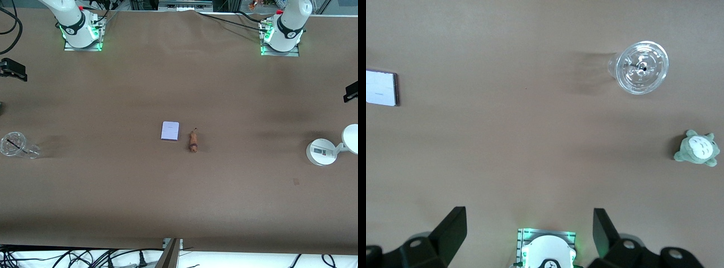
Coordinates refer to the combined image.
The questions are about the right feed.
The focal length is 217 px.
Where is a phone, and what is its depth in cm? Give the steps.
Pixel: (381, 88)
Endpoints: (382, 71), (382, 105)
Apparent size = 105 - 71 = 34 px
Physical size ≈ 8.7 cm
Depth = focal length × physical size / apparent size = 217 × 8.7 / 34 = 55.5 cm
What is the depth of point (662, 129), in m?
0.60
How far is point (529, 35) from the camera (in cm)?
52.2
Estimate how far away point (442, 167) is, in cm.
65.2
